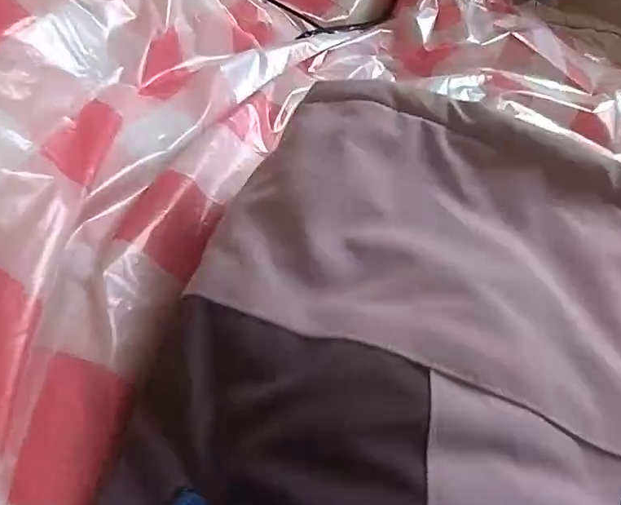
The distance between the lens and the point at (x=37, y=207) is 173 millimeters.
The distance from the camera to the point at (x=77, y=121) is 209 millimeters.
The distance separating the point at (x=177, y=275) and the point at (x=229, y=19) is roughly 236 millimeters.
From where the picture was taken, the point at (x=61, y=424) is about 143 millimeters away.
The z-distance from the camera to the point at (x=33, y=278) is 160 millimeters.
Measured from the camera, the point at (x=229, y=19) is 355 millimeters away.
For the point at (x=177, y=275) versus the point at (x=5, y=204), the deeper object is the point at (x=177, y=275).
